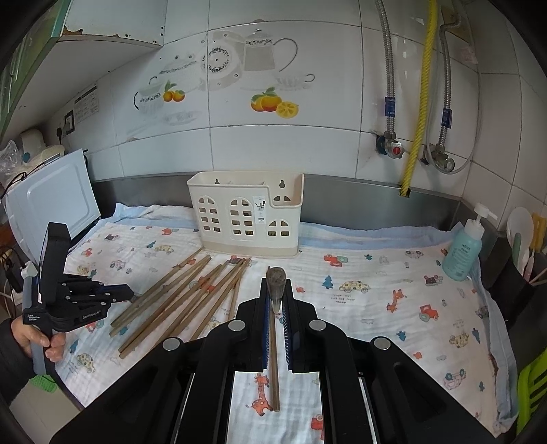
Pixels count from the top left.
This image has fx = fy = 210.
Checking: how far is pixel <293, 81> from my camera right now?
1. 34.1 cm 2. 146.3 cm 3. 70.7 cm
1
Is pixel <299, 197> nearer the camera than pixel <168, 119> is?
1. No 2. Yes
2
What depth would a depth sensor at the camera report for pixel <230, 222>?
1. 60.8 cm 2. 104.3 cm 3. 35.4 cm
3
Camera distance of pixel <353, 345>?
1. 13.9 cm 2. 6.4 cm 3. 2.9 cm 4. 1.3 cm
2
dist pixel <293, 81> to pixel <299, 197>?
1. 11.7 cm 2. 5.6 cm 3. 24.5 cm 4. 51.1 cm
3
